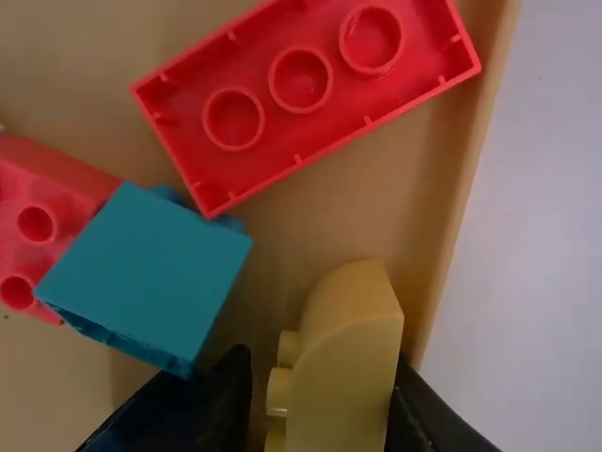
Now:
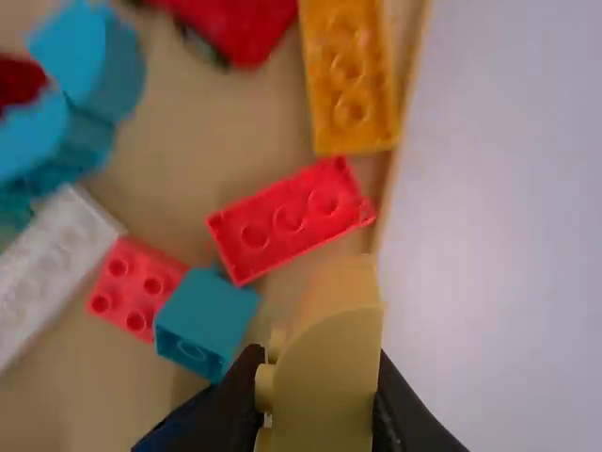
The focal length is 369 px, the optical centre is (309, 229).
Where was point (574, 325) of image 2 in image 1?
out of view
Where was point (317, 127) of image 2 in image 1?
out of view
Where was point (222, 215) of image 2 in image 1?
[164, 76]
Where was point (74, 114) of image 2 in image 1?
out of view
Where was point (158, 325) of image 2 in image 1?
[48, 304]
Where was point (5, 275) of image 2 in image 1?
out of view
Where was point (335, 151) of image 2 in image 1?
out of view
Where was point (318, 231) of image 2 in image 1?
[360, 104]
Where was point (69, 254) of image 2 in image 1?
out of view
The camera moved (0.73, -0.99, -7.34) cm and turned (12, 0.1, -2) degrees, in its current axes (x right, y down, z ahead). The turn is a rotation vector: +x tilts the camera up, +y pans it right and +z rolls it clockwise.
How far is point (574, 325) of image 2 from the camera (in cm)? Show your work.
In image 1: out of view, so can't triangulate
Depth by eye ~ 16.3 cm
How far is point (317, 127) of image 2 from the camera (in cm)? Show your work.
In image 1: out of view, so can't triangulate
Depth by eye ~ 14.1 cm
